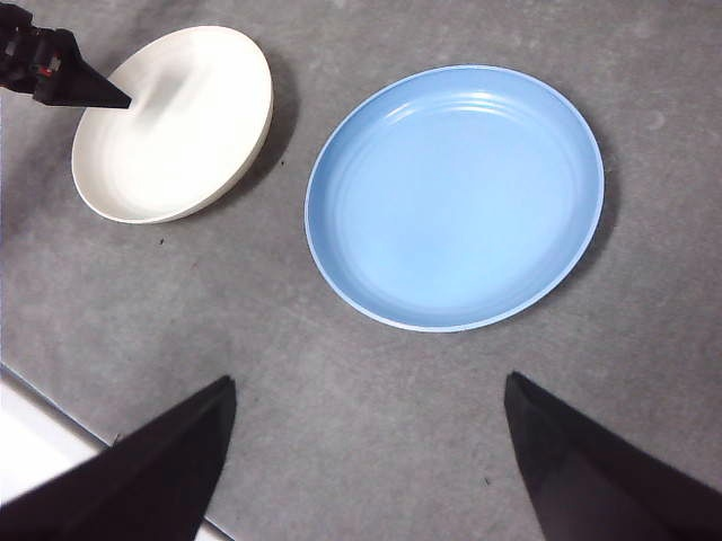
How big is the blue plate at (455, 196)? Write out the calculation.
Real size ≈ 19.5 cm
Edge pixels: (306, 198), (601, 198)
Size in the image = 601 − 306 = 295 px
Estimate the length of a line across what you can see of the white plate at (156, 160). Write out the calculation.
Real size ≈ 19.5 cm
Edge pixels: (93, 209), (256, 46)
Size in the image = √((256 − 93)² + (209 − 46)²) = 231 px
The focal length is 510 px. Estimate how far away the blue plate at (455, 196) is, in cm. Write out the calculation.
Distance from the camera = focal length × real size / size in the image = 510 × 19.5 / 295 = 33.7 cm
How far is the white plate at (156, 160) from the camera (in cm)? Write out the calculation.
Distance from the camera = focal length × real size / size in the image = 510 × 19.5 / 231 = 43.1 cm
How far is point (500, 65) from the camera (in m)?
0.393
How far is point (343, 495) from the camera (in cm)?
31.7
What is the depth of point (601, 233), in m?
0.326
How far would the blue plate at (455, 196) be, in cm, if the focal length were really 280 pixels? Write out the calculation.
Distance from the camera = focal length × real size / size in the image = 280 × 19.5 / 295 = 18.5 cm
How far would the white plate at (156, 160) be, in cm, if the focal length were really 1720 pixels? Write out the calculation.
Distance from the camera = focal length × real size / size in the image = 1720 × 19.5 / 231 = 145.2 cm
